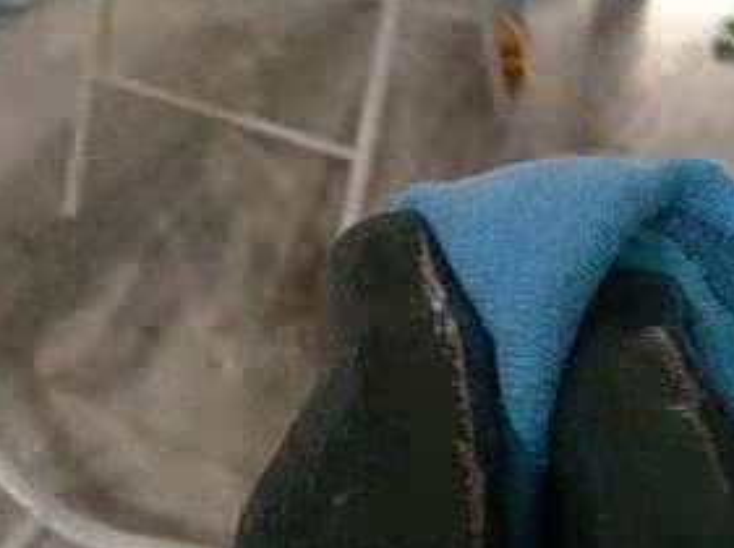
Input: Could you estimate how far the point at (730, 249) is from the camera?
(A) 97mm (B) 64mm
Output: (A) 97mm
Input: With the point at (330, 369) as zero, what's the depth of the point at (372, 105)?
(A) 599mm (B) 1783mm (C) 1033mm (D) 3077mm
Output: (C) 1033mm
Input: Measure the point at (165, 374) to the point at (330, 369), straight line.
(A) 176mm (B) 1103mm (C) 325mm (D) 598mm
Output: (B) 1103mm
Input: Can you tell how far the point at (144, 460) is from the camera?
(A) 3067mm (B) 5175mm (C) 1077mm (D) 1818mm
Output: (C) 1077mm
